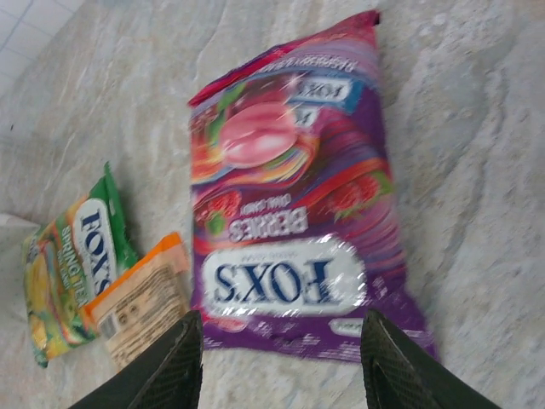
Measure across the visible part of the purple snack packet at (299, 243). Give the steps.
True span ≈ 15.8 cm
Opposite edges: (267, 51), (318, 358)
Apparent span = √((318 − 267)² + (358 − 51)²) = 311 px
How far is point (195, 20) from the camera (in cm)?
27.8
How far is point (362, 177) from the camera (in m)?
0.139
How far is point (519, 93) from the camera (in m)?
0.133
